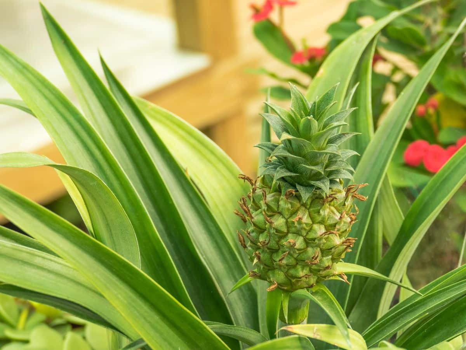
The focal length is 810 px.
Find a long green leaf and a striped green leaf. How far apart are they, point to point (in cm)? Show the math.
Long green leaf: at (137, 169), depth ~ 69.6 cm
Striped green leaf: at (195, 228), depth ~ 71.0 cm
Offset in the image plane ~ 7.1 cm
Depth offset = 71.0 - 69.6 = 1.4 cm
Straight-line distance = sqrt(offset in the image plane**2 + depth offset**2) = sqrt(7.1**2 + 1.4**2) = 7.2 cm
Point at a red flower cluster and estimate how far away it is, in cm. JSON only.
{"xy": [308, 55], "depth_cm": 101.6}
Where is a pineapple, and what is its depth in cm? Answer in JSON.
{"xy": [300, 196], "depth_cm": 59.6}
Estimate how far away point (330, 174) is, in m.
0.606
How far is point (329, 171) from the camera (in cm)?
60.7
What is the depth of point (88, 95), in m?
0.698
